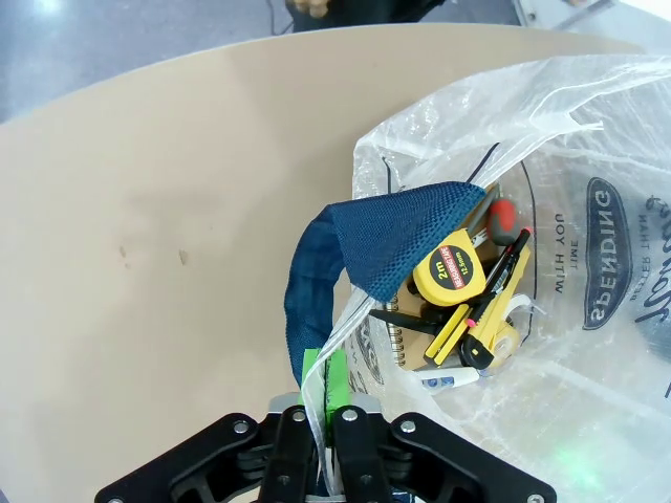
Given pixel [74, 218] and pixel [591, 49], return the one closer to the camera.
pixel [74, 218]
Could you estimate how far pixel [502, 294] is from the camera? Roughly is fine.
244 millimetres
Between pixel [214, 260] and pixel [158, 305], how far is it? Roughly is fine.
70 millimetres
